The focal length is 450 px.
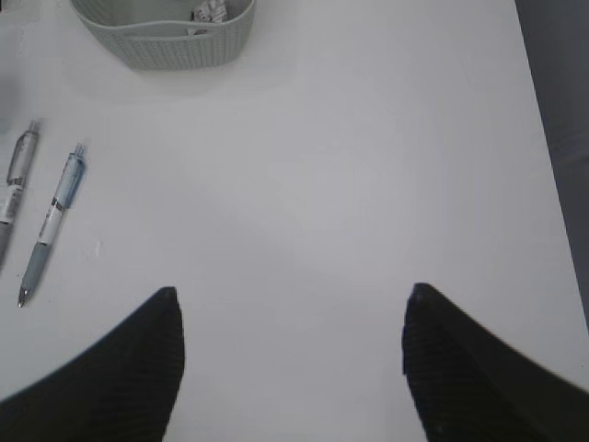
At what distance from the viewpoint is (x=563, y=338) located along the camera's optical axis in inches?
17.22

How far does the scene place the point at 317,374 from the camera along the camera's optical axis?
16.02 inches

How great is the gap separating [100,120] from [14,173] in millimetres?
88

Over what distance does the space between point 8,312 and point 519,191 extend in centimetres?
49.0

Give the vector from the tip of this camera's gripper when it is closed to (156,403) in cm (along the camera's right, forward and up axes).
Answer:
(-2.9, -2.3, -1.8)

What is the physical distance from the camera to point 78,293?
0.399 metres

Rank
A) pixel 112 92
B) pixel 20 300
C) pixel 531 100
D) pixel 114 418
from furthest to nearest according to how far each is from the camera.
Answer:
pixel 531 100, pixel 112 92, pixel 20 300, pixel 114 418

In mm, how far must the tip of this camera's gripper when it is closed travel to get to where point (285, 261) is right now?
304

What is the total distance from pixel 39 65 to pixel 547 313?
543 millimetres

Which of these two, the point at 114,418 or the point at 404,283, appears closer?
the point at 114,418

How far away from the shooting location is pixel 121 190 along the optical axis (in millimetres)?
420

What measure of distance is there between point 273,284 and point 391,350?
12.4cm

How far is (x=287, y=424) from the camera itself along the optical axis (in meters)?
0.397

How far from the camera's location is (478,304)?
43.5 centimetres

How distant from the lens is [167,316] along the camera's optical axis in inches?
4.08

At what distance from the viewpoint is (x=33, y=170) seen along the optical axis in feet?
1.362

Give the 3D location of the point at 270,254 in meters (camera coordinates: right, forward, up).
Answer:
(-0.025, 0.423, -0.048)

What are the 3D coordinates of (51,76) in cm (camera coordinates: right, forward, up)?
(-23.4, 43.4, 12.1)

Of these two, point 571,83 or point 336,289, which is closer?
point 336,289

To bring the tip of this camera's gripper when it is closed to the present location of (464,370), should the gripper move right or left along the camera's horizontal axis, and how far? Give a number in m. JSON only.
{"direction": "right", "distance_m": 0.032}

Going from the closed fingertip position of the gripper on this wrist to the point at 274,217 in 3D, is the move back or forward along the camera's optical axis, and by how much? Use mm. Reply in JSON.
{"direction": "forward", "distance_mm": 309}

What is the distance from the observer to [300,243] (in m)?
0.428

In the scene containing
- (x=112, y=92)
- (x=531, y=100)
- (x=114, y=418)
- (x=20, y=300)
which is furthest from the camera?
(x=531, y=100)

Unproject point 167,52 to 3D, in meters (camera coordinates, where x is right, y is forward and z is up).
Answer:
(-0.114, 0.399, 0.132)

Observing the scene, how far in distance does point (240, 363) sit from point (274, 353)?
0.102 feet

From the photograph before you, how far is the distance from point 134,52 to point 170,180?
11.6 centimetres

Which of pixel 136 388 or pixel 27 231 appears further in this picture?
pixel 27 231
